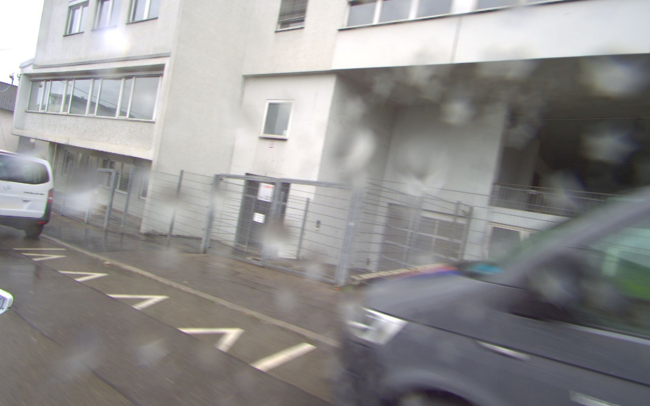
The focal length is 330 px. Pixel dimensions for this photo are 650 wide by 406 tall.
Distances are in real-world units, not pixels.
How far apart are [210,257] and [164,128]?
643 cm

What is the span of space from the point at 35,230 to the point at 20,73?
736 inches

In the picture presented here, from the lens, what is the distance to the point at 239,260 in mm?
8451

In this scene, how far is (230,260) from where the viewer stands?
27.6 feet

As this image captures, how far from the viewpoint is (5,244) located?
6.90 meters

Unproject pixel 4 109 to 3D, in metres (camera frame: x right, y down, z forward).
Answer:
(-34.46, -10.63, 35.81)

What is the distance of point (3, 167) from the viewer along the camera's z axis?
7.25m

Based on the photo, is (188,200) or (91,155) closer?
(188,200)

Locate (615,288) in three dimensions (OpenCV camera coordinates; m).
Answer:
(1.31, 0.34, 1.52)

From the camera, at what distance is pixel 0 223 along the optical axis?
7.32 meters

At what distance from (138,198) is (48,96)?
8587 mm

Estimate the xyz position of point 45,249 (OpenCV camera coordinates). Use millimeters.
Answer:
(-5997, 775, 7140)

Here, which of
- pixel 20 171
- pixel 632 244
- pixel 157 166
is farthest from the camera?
pixel 157 166

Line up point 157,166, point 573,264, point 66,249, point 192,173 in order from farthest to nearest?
1. point 192,173
2. point 157,166
3. point 66,249
4. point 573,264

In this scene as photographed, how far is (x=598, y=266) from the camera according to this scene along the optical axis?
1.29 m

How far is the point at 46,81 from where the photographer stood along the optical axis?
1920cm

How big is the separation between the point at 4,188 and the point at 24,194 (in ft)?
1.16

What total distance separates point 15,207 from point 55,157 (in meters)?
18.5

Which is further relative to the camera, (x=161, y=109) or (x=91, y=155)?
(x=91, y=155)

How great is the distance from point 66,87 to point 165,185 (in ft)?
35.2

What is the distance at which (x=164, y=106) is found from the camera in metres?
12.4

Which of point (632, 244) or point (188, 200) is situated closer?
point (632, 244)

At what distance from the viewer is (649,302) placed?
2411 millimetres
